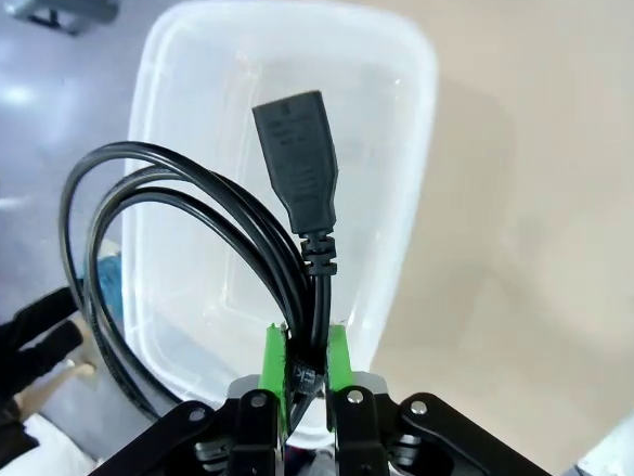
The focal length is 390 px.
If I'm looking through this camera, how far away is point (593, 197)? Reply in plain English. The distance between the camera and point (593, 197) comes out to 299 millimetres.
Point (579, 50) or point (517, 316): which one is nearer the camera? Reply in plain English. Out of point (579, 50) and point (517, 316), closest to the camera is point (579, 50).
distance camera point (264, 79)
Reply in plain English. In camera coordinates, point (264, 79) has a depth of 342 millimetres.
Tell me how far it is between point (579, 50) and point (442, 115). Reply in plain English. distance from point (579, 50) to point (442, 115) is roughly 152 millimetres
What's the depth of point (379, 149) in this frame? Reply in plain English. The distance between the lens and point (379, 149) is 333 millimetres.
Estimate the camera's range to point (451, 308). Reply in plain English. The camera is separated from point (451, 308) by 359 millimetres.
